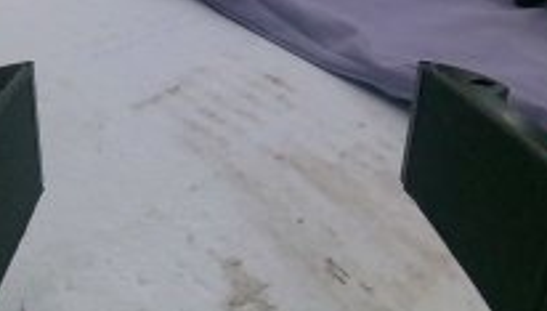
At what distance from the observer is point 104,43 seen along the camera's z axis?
25.6 cm

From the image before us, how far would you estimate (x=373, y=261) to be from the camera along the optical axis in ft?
0.64

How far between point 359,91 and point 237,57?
0.06 meters

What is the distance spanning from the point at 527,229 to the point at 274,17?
0.23m

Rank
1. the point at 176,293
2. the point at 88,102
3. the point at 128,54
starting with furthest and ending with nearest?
1. the point at 128,54
2. the point at 88,102
3. the point at 176,293

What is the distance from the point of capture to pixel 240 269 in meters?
0.18

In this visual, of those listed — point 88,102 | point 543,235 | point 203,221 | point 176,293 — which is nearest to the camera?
point 543,235

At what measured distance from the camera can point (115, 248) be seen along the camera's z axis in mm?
170

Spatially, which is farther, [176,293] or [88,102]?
[88,102]

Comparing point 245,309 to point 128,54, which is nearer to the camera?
point 245,309

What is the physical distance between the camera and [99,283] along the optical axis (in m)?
0.16

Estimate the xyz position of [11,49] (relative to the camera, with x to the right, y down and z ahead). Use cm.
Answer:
(-11.5, -4.6, 23.6)

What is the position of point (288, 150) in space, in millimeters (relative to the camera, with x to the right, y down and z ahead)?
(5, -2, 228)

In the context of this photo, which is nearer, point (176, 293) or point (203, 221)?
point (176, 293)

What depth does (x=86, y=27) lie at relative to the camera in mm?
264

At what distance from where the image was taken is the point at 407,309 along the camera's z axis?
18.2cm

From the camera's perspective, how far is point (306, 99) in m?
0.26

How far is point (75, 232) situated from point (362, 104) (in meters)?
0.14

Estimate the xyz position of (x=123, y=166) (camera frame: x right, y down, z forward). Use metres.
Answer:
(-0.053, 0.004, 0.198)

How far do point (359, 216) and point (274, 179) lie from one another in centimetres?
3.1

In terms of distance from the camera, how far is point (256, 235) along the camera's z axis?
19.0 cm

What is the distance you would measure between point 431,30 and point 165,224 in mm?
215

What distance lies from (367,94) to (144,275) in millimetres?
147
